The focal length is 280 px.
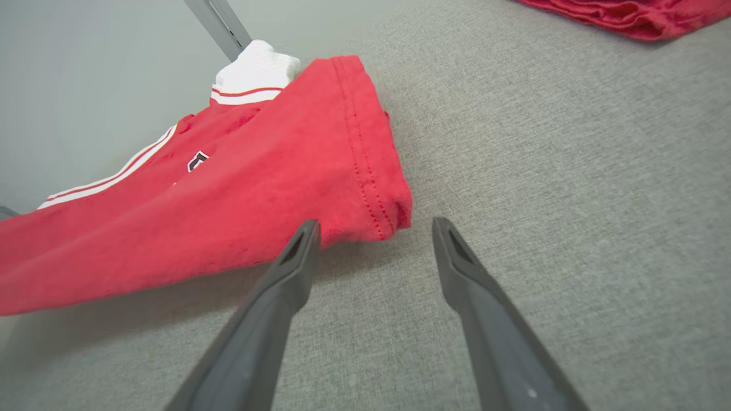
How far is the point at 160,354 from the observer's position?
162mm

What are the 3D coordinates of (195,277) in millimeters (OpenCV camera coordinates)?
(-110, 48, 181)

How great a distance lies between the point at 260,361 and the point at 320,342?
0.259 ft

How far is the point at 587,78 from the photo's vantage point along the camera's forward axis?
0.506 ft

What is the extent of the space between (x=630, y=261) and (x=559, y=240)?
2.4cm

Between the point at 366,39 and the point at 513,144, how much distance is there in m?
0.22

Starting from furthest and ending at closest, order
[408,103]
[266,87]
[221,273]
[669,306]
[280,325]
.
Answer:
[266,87]
[408,103]
[221,273]
[669,306]
[280,325]

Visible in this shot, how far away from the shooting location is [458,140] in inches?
6.38

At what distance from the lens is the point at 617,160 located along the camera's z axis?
0.410ft

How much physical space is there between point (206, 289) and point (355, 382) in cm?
11.1

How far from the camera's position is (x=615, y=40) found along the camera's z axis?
0.16m

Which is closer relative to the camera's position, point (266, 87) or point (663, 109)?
point (663, 109)

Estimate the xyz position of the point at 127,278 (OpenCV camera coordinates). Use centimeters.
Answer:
(-13.2, 4.1, 15.3)

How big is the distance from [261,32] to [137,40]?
0.27m

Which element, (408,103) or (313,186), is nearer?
(313,186)

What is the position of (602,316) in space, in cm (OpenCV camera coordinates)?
(8.6, 4.1, 9.9)

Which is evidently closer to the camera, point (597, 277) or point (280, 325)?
point (280, 325)

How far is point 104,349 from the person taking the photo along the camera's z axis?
7.15 inches

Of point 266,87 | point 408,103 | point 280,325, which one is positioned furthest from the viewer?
point 266,87

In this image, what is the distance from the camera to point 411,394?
0.11 metres

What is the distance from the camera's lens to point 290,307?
7.9 centimetres

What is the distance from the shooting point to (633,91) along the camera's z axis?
140 mm

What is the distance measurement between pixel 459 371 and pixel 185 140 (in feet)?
0.94
